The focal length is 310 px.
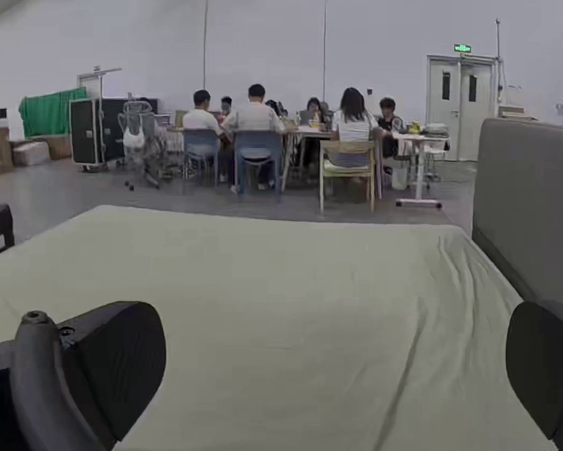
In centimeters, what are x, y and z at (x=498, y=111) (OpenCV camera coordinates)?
(438.9, -218.5, 482.7)

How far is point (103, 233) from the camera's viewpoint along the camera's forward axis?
1314 mm

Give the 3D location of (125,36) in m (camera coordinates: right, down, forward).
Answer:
(-4.050, -4.258, 5.938)

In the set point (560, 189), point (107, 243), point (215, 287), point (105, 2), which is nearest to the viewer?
point (560, 189)

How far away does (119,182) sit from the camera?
434.6cm

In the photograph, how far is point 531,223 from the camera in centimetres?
67.9

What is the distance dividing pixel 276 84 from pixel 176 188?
3066mm

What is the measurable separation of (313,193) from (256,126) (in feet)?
3.63

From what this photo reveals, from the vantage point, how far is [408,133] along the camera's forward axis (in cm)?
295.7

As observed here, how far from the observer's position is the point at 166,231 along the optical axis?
1.36 meters

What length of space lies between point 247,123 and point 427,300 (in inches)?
107.18

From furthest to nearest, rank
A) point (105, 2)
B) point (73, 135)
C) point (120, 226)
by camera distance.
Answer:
point (105, 2) > point (73, 135) > point (120, 226)

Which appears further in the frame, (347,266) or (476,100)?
(476,100)

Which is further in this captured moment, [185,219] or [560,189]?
[185,219]

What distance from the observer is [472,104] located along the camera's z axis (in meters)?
5.00

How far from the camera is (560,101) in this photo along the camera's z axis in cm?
434.9

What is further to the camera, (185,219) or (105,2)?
(105,2)

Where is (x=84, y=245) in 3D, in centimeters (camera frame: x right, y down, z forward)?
(-86.4, 12.4, 119.1)

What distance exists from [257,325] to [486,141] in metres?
1.06

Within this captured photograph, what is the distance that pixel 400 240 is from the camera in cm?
118.7

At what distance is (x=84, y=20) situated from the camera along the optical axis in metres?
5.99

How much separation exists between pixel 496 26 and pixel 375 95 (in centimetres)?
308.9

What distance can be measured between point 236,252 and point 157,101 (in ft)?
21.12
